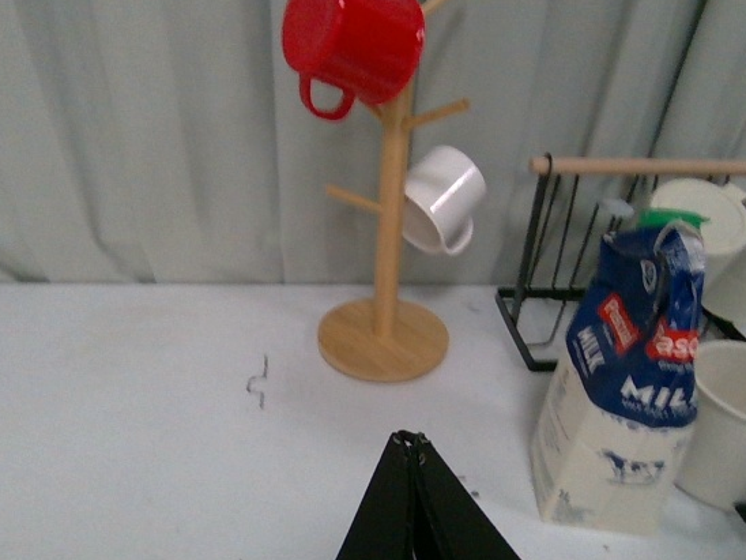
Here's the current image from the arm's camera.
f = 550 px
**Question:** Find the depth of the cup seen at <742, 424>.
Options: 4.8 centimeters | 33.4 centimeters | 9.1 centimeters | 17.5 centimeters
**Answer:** 33.4 centimeters

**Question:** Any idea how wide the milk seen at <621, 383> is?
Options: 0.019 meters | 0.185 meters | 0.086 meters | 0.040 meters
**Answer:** 0.086 meters

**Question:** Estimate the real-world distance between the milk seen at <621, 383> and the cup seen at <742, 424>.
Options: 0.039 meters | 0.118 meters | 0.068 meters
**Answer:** 0.118 meters

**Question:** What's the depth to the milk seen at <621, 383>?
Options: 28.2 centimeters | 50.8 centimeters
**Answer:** 28.2 centimeters

